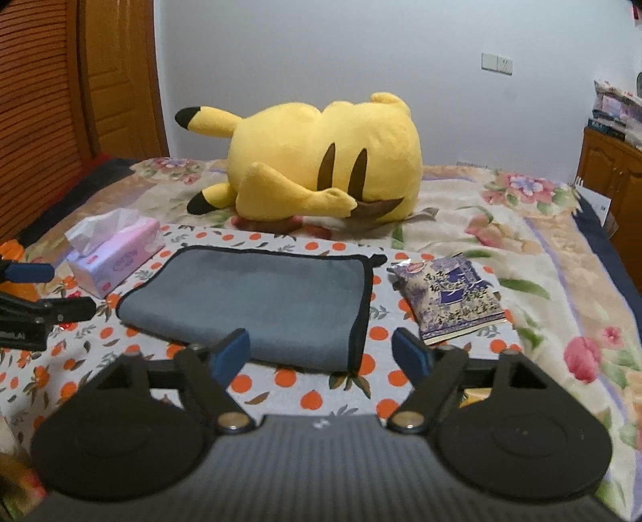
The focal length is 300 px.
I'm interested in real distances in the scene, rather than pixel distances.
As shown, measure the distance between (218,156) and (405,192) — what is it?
1560 mm

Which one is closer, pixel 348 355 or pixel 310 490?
pixel 310 490

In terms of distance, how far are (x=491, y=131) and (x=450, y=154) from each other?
0.27 m

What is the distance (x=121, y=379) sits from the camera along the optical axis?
0.241ft

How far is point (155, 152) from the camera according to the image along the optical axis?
1632 millimetres

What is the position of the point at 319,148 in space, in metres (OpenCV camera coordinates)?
(-0.005, -0.202, 0.500)

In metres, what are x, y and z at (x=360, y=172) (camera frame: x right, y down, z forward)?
(0.065, -0.152, 0.479)

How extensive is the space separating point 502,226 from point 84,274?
30.14 inches

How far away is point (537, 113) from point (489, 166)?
439mm

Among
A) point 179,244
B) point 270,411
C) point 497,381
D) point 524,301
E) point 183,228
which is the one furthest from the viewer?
point 183,228

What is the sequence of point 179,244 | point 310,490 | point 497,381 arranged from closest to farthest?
point 310,490 < point 497,381 < point 179,244

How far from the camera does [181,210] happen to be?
0.65 meters

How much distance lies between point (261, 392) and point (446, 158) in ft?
5.04

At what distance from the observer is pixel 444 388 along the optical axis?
0.07 metres

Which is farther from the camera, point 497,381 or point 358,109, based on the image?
point 358,109

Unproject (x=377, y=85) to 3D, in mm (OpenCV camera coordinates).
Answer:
(284, -899, 1300)

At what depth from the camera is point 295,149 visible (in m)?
0.50

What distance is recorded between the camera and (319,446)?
49mm

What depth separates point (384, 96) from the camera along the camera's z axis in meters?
0.51

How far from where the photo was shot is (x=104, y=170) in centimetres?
73.0

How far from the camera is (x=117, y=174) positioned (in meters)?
0.76

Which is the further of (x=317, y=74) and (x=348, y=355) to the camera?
(x=317, y=74)

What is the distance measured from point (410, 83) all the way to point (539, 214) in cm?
103.0
